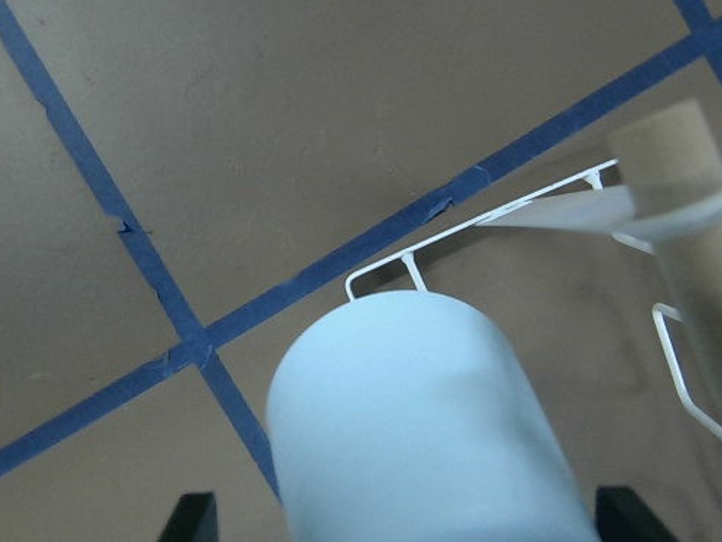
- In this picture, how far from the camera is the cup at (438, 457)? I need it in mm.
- 130mm or so.
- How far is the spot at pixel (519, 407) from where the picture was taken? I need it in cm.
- Roughly 15.0cm from the viewpoint.
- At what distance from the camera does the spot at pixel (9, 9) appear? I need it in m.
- I'd estimate 0.271m.
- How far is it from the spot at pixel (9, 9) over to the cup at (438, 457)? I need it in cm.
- About 25.6cm, straight-line.
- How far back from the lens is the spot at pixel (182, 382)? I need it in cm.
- The depth is 27.8cm.
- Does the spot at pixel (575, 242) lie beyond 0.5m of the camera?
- No.
